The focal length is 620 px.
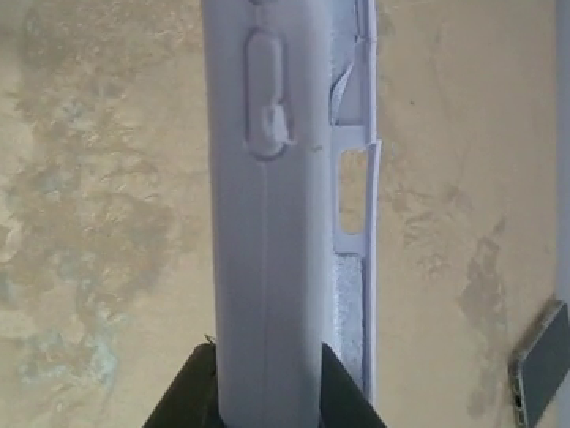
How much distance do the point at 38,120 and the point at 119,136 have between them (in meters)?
0.036

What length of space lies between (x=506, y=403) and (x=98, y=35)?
1.612ft

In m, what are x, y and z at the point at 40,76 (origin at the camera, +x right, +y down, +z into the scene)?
(-0.090, -0.051, 0.219)

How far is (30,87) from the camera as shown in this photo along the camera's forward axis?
0.217 metres

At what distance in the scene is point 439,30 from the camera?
0.473 meters

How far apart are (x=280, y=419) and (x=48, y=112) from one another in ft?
0.616

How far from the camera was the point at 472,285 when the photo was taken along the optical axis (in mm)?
517

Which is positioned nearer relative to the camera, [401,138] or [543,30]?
[401,138]

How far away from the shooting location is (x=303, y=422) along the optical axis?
6.8 cm

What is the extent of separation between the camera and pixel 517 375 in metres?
0.575

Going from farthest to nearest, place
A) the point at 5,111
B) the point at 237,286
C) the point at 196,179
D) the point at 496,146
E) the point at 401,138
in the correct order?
the point at 496,146 → the point at 401,138 → the point at 196,179 → the point at 5,111 → the point at 237,286

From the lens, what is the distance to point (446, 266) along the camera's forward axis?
479 mm

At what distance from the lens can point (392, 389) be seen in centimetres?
41.8

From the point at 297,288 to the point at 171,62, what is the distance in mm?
225

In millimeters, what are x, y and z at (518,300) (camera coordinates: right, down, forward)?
(218, 80, 596)

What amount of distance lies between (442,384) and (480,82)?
0.251 m

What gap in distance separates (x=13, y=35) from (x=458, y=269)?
38.3 cm

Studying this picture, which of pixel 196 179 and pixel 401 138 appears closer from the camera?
pixel 196 179

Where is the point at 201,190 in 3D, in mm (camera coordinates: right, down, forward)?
(-39, -11, 283)

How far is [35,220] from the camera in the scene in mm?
221

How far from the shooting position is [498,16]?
56.5cm

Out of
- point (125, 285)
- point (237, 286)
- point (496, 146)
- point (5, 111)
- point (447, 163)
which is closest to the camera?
point (237, 286)

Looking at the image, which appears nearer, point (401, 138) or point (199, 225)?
point (199, 225)
